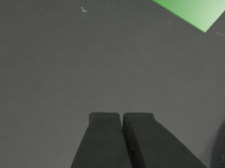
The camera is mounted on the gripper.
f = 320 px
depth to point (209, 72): 0.181 m
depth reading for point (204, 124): 0.206 m
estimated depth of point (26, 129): 0.181 m
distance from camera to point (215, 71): 0.182 m
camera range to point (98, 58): 0.162 m
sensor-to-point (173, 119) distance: 0.198 m
